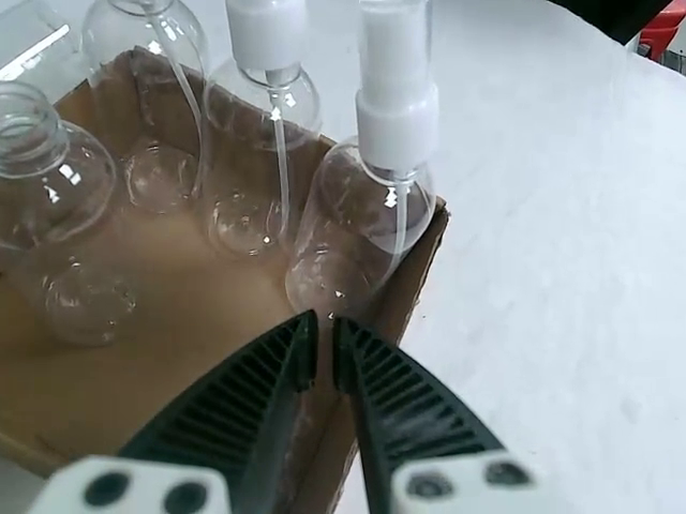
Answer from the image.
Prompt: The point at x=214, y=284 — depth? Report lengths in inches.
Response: 8.7 inches

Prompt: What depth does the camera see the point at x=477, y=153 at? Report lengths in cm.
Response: 29.6 centimeters

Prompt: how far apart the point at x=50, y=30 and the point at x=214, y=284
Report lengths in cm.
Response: 17.4 centimeters

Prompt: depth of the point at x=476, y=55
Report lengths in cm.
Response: 33.8 centimeters

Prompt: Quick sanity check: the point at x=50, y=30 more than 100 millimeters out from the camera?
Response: Yes

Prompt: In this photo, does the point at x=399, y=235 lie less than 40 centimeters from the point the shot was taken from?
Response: Yes

